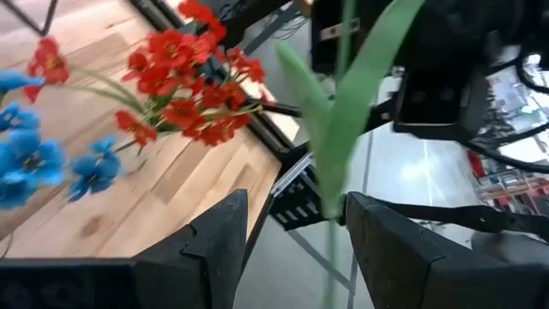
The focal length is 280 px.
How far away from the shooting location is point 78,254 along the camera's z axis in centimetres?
38.4

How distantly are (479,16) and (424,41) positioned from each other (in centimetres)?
2.7

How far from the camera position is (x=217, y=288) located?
2.65 inches

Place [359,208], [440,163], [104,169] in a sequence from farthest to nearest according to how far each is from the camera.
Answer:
[440,163], [104,169], [359,208]

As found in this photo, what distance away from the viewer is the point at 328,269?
206.9 cm

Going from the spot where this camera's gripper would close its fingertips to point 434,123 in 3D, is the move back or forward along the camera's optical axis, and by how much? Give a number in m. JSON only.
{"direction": "forward", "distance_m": 0.077}

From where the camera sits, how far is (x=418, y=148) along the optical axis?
182.50 inches

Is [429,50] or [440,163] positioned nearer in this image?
[429,50]

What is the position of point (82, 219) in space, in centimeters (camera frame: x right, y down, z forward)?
(-28.3, 9.1, 40.2)

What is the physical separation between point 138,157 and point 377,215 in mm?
497

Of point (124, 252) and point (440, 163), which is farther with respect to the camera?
point (440, 163)

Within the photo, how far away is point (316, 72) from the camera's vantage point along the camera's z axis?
0.238 metres

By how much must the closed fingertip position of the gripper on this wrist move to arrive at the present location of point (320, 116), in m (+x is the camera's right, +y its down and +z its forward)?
(0.010, -0.038, 0.020)

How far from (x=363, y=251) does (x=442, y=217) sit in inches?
25.57

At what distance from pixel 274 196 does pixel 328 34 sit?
52.0 cm

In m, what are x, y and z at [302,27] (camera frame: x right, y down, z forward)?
(0.309, -1.524, 3.274)

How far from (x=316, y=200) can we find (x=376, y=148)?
2889mm

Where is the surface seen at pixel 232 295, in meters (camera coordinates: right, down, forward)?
(-0.013, 0.042, 0.083)

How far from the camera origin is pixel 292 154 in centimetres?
74.4

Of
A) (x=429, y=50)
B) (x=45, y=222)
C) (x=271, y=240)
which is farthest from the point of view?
(x=271, y=240)

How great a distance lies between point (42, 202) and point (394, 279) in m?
0.467

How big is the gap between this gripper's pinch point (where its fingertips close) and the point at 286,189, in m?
0.740

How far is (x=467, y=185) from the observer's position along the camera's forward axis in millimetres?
5310

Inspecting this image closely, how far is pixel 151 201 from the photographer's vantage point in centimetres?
48.3

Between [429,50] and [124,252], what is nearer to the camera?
[429,50]

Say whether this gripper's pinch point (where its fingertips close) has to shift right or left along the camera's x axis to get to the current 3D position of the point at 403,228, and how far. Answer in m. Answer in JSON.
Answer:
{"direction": "right", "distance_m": 0.024}

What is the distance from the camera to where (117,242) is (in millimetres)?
423
